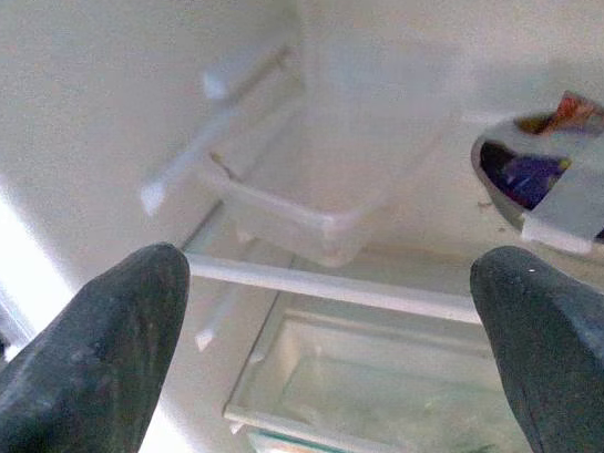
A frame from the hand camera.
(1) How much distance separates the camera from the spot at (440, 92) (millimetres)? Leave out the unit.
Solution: 381
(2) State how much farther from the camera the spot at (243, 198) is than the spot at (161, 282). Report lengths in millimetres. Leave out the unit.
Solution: 184
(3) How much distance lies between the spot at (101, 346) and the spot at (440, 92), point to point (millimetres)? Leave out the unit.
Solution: 374
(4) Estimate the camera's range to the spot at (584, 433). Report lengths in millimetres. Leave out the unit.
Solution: 63
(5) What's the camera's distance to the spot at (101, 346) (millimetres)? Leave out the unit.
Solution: 62
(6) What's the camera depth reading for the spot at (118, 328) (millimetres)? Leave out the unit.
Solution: 66
